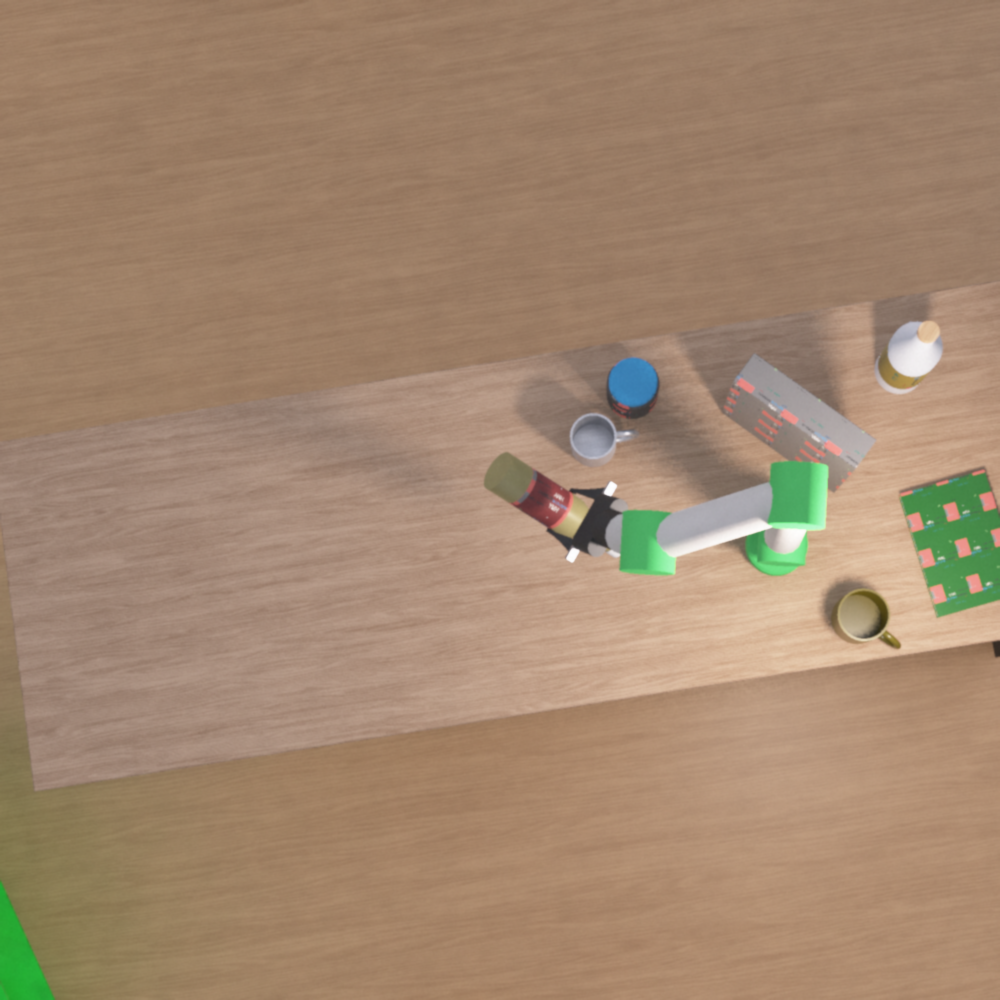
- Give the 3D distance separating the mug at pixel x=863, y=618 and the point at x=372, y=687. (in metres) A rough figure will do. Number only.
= 0.8
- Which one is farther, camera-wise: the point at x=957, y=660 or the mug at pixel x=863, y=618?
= point at x=957, y=660
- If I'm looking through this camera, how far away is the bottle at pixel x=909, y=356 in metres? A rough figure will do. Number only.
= 3.1
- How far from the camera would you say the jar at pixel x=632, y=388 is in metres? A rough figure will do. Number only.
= 3.2
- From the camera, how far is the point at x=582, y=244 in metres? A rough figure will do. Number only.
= 4.2
